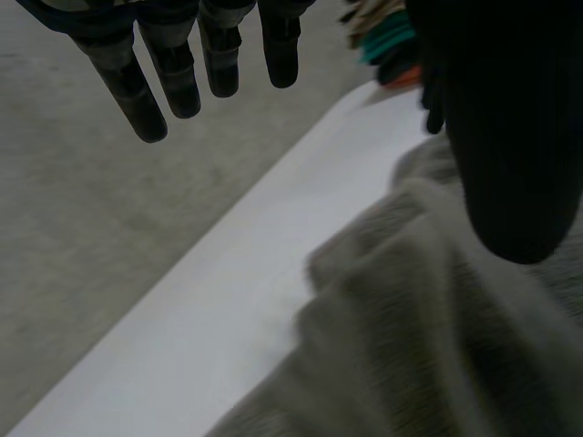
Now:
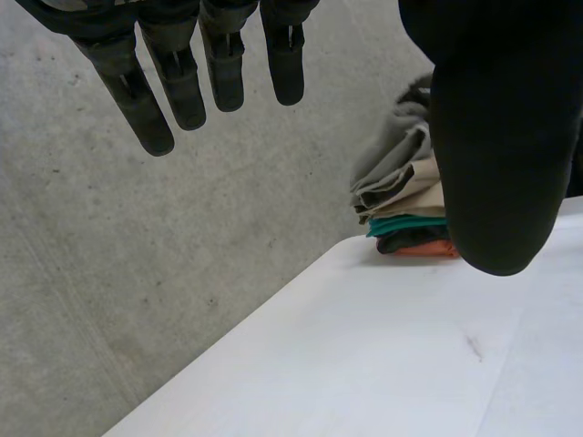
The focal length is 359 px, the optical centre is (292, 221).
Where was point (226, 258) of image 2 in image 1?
[221, 127]
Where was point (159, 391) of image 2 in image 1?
[182, 258]
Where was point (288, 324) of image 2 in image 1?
[290, 178]
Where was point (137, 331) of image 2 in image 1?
[147, 209]
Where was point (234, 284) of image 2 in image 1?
[235, 153]
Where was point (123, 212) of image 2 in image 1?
[99, 92]
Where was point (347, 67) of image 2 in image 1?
out of view
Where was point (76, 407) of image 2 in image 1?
[109, 279]
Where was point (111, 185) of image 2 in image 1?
[77, 64]
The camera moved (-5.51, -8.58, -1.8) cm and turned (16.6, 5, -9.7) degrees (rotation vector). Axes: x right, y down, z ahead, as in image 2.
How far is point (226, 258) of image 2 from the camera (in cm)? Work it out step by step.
In image 1: (221, 127)
Lens distortion: small
Corrected for the turn = (221, 127) rotated by (-16.6, -5, 9.7) degrees = (199, 219)
Parallax in y = 219 − 258 = -39 px
Pixels from centre = 219 − 221 = -2 px
Depth = (focal length × move down − pixels from centre × move ahead) / parallax = (359 × (-8.58) − (-2) × (-1.8)) / (-39) = (-3080.22 − 3.6) / (-39) = -3083.82 / (-39) = 79.1 cm
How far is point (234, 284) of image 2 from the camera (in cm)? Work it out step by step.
In image 1: (235, 153)
Lens distortion: small
Corrected for the turn = (235, 153) rotated by (-16.6, -5, 9.7) degrees = (207, 246)
Parallax in y = 246 − 284 = -38 px
Pixels from centre = 246 − 221 = 25 px
Depth = (focal length × move down − pixels from centre × move ahead) / parallax = (359 × (-8.58) − 25 × (-1.8)) / (-38) = (-3080.22 − (-45)) / (-38) = -3035.22 / (-38) = 79.9 cm
